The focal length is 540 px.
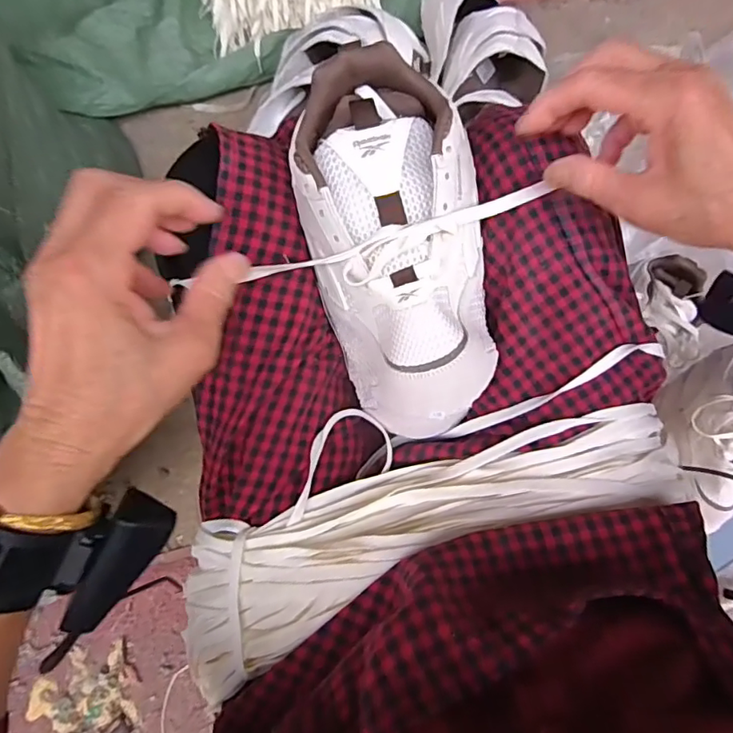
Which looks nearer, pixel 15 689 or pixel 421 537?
pixel 421 537

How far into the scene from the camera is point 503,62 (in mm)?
770

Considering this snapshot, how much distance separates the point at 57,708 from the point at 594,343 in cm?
80.9

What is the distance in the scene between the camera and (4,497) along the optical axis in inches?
9.48

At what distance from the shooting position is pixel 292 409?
0.36m

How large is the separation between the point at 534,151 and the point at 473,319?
115 mm

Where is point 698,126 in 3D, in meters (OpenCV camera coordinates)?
(0.160, -0.115, 0.249)

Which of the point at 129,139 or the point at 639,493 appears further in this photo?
the point at 129,139

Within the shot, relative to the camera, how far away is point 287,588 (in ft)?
1.09

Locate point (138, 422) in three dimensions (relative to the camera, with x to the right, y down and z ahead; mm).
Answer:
(-106, 27, 262)

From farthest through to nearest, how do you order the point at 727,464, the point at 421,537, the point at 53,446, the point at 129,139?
1. the point at 129,139
2. the point at 727,464
3. the point at 421,537
4. the point at 53,446

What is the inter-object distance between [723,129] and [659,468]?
203mm

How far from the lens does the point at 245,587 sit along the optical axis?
34.2cm

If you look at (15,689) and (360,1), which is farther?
(360,1)

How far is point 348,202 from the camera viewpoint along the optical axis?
0.32 meters

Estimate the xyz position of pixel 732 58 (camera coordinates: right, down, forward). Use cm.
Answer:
(53.0, -44.4, 74.6)

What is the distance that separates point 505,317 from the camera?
34.9 cm

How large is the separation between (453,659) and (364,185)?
0.25m

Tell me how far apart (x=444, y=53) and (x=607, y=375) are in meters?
0.57

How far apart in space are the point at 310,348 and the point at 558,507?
18.6 cm

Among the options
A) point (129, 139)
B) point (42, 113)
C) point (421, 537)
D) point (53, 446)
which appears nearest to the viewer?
point (53, 446)

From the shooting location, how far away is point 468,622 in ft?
0.80

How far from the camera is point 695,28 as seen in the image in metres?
0.80
